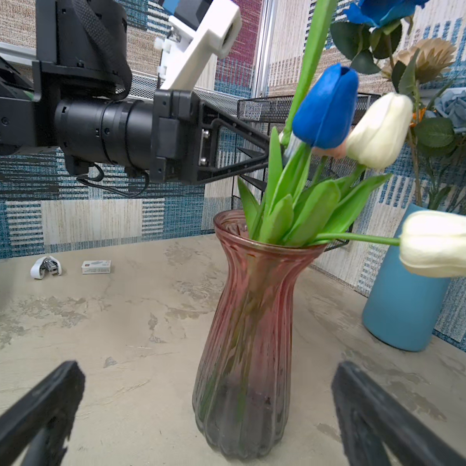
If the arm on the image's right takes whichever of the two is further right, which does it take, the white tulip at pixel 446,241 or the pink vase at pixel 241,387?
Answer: the white tulip
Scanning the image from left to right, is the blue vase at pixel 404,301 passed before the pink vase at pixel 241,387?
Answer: no
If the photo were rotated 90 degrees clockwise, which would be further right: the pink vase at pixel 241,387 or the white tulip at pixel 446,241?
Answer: the white tulip
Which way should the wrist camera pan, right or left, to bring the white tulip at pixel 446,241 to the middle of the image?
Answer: right
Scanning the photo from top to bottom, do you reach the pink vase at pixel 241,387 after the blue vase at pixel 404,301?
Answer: yes
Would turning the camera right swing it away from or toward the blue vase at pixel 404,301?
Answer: toward
